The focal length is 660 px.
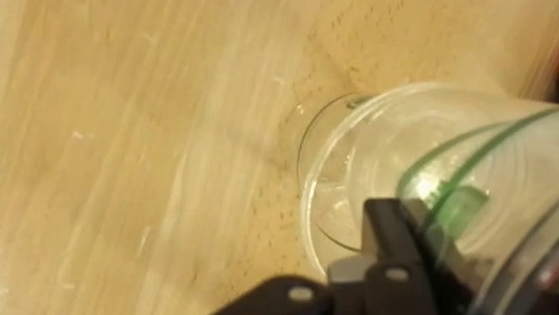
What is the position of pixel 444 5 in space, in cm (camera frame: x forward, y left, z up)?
(34.5, -8.5, 7.7)

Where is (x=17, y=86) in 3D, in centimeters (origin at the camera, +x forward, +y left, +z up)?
(31.0, 12.0, 3.2)

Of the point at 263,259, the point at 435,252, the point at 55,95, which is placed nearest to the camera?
the point at 435,252

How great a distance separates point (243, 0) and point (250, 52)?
0.02 m

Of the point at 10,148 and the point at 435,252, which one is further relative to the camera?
the point at 10,148

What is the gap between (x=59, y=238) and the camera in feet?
1.08

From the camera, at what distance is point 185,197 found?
1.105 feet

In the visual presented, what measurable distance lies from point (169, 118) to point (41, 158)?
0.06 metres

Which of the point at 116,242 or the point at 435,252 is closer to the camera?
the point at 435,252

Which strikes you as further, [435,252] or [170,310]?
[170,310]

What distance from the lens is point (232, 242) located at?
348mm

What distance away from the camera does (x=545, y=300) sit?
118 mm

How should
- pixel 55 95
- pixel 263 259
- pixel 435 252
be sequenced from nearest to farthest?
1. pixel 435 252
2. pixel 55 95
3. pixel 263 259

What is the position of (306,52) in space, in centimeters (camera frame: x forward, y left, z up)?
(33.5, -1.4, 5.2)

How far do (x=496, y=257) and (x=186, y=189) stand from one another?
0.761ft

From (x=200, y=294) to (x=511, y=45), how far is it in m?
0.21

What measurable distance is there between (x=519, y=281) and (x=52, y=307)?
0.910ft

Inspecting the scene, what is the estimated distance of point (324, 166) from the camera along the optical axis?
344mm

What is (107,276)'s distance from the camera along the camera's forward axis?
33.7 centimetres

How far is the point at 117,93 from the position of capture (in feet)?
1.05

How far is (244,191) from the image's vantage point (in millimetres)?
343

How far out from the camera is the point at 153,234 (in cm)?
33.7

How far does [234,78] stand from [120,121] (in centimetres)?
5.9
